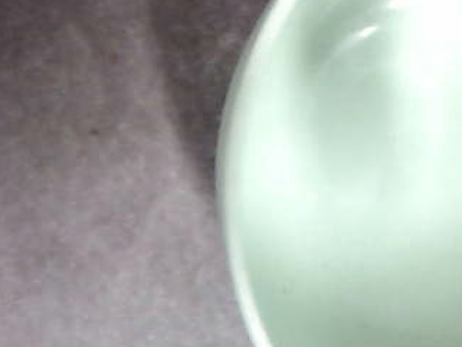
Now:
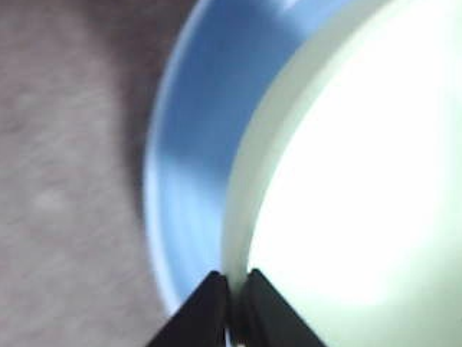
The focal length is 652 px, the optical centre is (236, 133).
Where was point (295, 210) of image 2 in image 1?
out of view
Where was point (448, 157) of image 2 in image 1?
out of view
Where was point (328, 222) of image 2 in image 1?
out of view
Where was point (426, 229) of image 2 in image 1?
out of view
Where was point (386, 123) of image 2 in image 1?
out of view
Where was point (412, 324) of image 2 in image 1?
out of view
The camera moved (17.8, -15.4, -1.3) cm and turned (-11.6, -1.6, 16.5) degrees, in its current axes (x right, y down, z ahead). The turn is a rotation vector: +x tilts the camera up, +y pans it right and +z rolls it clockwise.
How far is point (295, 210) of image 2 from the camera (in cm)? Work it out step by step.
Match in image 1: out of view, so can't triangulate
Estimated depth ≈ 17.2 cm
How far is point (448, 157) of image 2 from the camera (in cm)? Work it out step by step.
Match in image 1: out of view, so can't triangulate
Estimated depth ≈ 18.8 cm
